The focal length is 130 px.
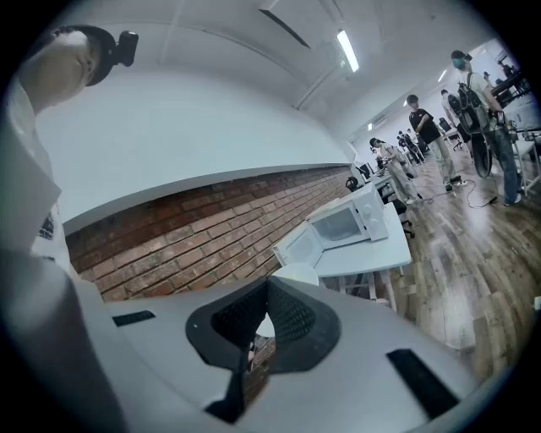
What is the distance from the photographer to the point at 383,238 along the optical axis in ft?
1.719

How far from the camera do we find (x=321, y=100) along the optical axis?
227.5 cm

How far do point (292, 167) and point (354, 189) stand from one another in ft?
3.951

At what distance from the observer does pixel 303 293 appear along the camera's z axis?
0.076m

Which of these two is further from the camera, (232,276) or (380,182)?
(380,182)

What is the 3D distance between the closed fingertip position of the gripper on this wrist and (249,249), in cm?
59.2

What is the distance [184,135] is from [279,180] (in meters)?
0.752

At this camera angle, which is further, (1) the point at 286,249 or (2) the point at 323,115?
(2) the point at 323,115

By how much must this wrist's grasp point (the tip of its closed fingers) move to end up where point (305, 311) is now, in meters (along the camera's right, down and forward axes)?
(0.027, 0.004, -0.043)

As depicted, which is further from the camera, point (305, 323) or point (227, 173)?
point (227, 173)

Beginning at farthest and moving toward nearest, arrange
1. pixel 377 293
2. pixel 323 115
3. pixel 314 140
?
pixel 323 115 → pixel 314 140 → pixel 377 293

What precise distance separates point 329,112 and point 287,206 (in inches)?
141.11

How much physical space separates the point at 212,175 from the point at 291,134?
1121mm

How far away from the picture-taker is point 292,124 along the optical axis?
146.6 centimetres

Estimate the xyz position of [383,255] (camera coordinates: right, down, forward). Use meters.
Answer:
(0.476, 0.175, 0.427)

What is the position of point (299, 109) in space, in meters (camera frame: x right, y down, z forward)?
(0.588, -2.191, 2.190)

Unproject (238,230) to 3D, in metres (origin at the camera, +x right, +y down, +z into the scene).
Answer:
(-0.177, 0.086, 0.680)

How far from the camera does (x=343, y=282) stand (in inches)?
24.71

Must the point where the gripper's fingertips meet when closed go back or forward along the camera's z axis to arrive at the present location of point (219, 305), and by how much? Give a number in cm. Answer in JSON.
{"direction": "back", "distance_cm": 4.6}

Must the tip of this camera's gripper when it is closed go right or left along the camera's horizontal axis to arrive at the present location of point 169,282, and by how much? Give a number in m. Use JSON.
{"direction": "left", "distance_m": 0.405}

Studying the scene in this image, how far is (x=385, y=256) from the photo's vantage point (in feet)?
1.351

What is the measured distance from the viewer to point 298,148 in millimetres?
1212

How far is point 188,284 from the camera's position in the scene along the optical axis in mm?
443

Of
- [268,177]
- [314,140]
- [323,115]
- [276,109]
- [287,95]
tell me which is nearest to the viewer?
[268,177]

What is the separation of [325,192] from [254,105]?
1.294 metres

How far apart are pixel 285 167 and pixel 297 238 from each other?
1.918 ft

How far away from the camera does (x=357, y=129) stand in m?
2.610
